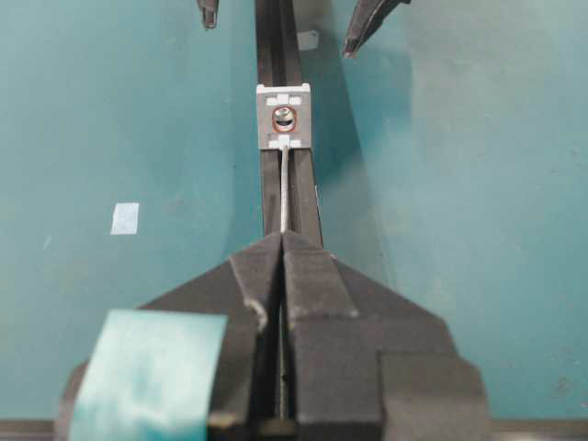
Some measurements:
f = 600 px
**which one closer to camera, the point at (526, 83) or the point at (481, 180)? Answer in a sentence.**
Of the point at (526, 83) and the point at (481, 180), the one in front from the camera's view is the point at (481, 180).

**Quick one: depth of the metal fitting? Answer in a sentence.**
The distance between the camera and the metal fitting comes out to 217mm.

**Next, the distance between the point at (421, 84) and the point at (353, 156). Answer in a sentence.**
In the real scene, the point at (421, 84) and the point at (353, 156) are separated by 69mm, point to point.

